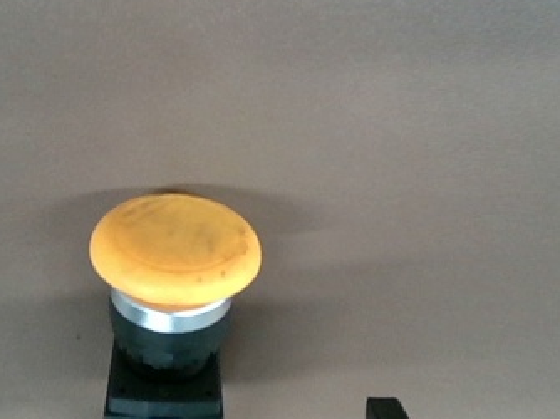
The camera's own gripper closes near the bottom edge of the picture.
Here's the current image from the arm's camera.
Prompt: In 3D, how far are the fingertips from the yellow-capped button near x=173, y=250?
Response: About 0.048 m.

